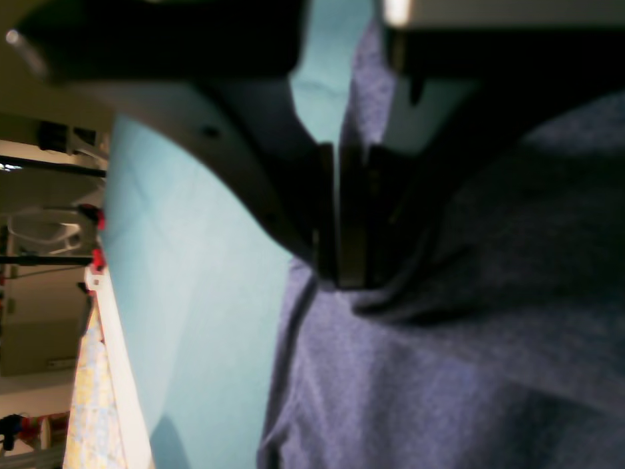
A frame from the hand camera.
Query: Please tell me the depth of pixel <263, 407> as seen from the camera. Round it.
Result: 28 centimetres
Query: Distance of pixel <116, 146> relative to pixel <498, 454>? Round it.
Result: 88 centimetres
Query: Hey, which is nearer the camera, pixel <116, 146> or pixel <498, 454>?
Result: pixel <498, 454>
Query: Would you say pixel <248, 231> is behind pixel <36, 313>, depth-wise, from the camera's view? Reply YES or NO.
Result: NO
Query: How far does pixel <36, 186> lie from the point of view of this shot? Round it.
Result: 227 centimetres
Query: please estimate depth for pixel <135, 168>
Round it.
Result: 66 centimetres
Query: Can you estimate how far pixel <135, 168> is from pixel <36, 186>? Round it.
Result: 207 centimetres
